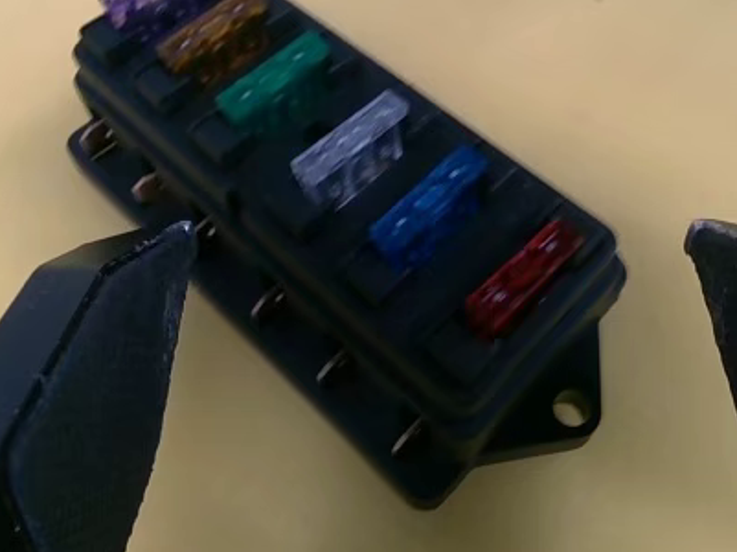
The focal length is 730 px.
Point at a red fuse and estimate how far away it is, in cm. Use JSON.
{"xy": [513, 287], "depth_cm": 10.7}
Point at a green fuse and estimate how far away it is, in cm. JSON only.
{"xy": [276, 94], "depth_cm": 12.9}
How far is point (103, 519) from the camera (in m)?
0.071
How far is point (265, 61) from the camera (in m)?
0.137
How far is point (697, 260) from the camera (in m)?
0.106
